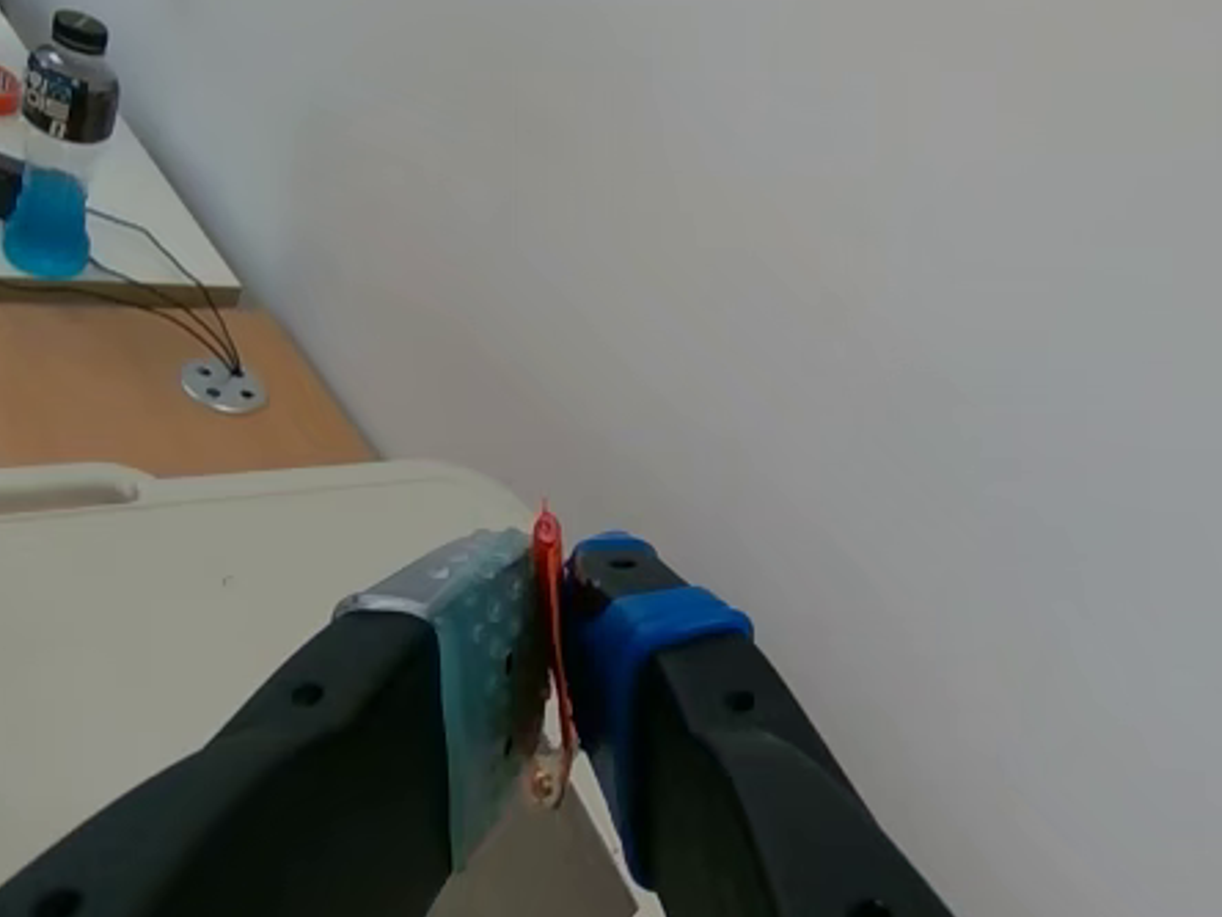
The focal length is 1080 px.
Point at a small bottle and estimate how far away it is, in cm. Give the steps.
Position in the image: (67, 103)
Opposite edges: (46, 277), (82, 12)
Size in pixels = sqrt((82 - 46)^2 + (277 - 12)^2) = 267 px
Actual size: about 22.7 cm
Depth = focal length * actual size / size in pixels = 1080 * 22.7 / 267 = 91.8 cm
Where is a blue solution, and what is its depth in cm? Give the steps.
Position in the image: (48, 224)
Opposite edges: (46, 169), (46, 276)
Size in pixels = 276 - 169 = 107 px
Actual size: about 9.1 cm
Depth = focal length * actual size / size in pixels = 1080 * 9.1 / 107 = 91.9 cm
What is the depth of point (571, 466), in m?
0.817
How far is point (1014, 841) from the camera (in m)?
0.616
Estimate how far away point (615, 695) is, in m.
0.106
